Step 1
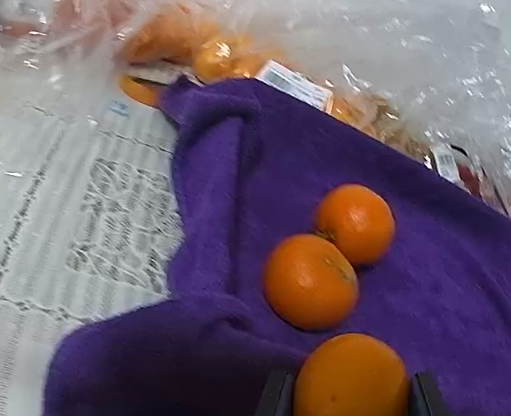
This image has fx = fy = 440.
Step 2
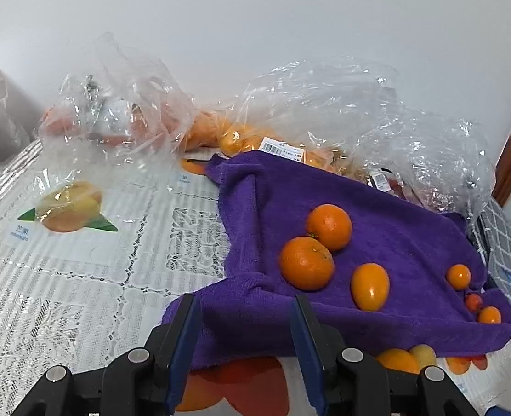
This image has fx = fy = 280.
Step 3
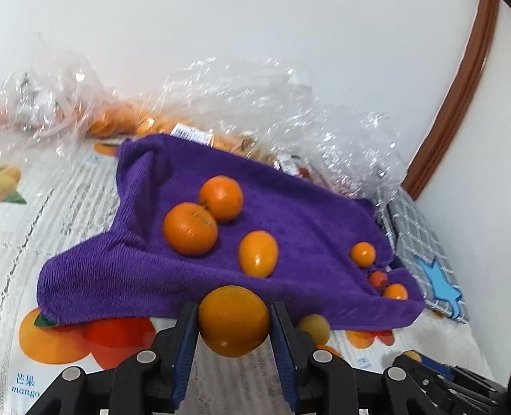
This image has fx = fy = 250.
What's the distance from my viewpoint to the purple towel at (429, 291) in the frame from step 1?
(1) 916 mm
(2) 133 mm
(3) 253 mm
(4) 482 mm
3

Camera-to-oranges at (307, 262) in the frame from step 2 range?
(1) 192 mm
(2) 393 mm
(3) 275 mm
1

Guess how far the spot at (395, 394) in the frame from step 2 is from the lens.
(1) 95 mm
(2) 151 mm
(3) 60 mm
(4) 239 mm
3

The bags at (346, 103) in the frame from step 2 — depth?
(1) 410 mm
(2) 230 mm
1

